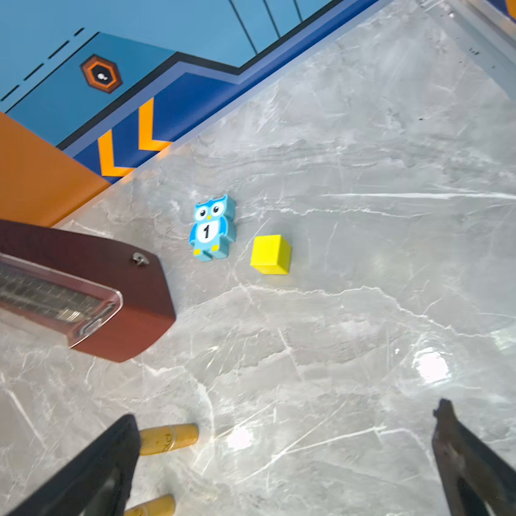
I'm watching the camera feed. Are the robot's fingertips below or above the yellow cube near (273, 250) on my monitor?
The robot's fingertips appear below the yellow cube near (273, 250) in the image.

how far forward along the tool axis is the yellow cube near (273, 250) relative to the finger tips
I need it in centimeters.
Around 19.9 cm to go.

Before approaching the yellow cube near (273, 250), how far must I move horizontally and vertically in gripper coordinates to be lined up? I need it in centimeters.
It's 1.5 cm left and 3.3 cm down.

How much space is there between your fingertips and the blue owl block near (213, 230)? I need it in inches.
That's about 10.8 in.

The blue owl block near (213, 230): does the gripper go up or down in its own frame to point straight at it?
Go down.

